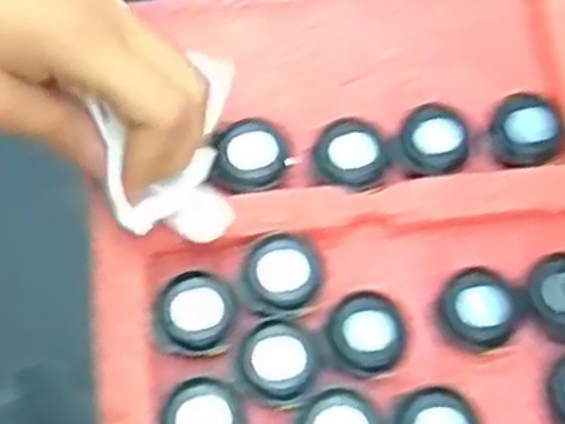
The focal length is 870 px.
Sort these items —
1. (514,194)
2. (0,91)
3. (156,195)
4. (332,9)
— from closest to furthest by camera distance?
1. (0,91)
2. (156,195)
3. (514,194)
4. (332,9)

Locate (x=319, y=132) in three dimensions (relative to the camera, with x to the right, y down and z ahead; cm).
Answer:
(1.4, -3.0, 32.7)

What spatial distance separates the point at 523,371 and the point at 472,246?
47 millimetres

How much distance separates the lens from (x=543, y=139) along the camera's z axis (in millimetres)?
325

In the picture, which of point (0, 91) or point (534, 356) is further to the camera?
point (534, 356)

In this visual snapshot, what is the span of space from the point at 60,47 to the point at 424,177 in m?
0.142

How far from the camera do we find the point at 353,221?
31.4 cm

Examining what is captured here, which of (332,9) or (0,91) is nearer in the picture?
(0,91)

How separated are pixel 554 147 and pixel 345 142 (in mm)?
77

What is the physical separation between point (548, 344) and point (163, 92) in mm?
161

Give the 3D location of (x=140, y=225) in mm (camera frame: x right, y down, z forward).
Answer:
(-47, 4, 286)

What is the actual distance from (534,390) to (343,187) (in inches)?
3.76

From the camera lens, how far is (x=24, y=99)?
0.259m

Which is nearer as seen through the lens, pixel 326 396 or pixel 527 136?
pixel 326 396

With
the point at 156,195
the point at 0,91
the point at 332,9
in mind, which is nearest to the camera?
the point at 0,91

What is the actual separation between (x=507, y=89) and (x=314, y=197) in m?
0.089

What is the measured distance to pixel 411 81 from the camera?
1.116 feet

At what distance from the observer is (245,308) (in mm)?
303

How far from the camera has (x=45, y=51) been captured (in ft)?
0.808

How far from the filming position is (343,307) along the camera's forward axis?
0.994 ft

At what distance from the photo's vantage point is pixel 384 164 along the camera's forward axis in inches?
12.60

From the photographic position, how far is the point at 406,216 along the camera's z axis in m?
0.313

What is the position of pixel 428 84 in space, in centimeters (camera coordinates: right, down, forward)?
(5.7, -5.0, 33.9)
